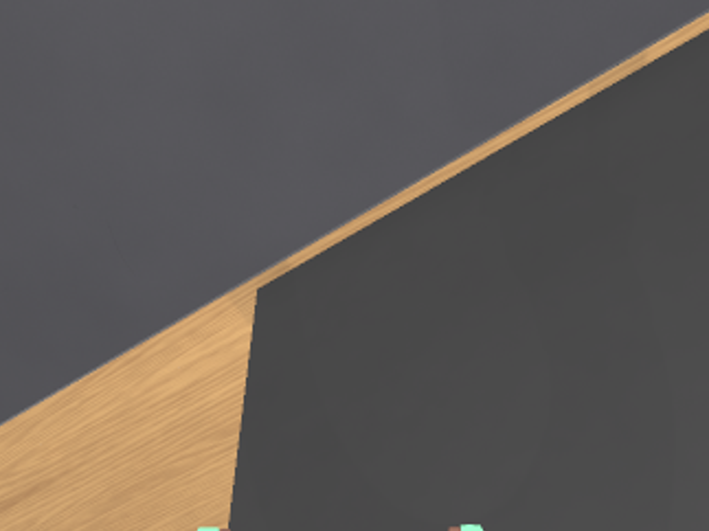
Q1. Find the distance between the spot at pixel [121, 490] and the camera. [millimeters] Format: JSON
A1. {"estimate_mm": 1264}

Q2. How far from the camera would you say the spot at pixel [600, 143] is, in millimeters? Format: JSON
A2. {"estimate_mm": 819}

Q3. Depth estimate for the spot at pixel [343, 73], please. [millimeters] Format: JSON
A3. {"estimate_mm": 205}

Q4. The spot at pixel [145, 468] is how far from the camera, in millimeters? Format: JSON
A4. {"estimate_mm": 1234}

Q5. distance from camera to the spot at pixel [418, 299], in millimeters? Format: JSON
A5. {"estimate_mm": 812}

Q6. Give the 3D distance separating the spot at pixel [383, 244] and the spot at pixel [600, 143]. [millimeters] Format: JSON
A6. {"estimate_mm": 262}

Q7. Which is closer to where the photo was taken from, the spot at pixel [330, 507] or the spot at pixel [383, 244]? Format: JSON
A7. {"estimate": "spot at pixel [330, 507]"}

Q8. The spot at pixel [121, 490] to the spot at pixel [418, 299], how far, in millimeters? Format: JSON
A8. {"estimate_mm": 714}

